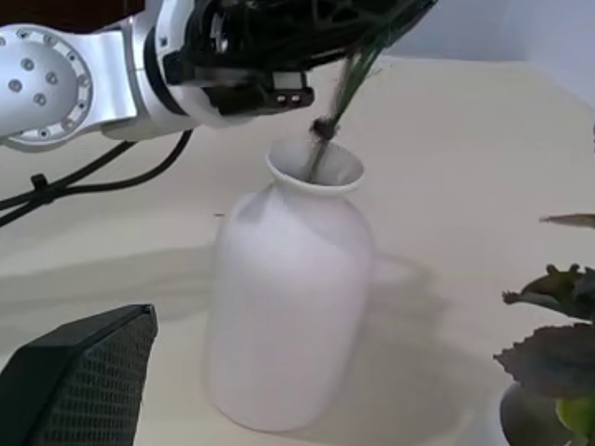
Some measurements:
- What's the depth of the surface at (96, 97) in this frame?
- Somewhere near 0.318 m.
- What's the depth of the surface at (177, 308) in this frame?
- Somewhere near 0.396 m.
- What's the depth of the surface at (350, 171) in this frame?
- Somewhere near 0.287 m.
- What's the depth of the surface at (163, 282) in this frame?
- Somewhere near 0.414 m.
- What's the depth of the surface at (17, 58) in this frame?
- Somewhere near 0.302 m.
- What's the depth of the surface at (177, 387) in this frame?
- Somewhere near 0.345 m.
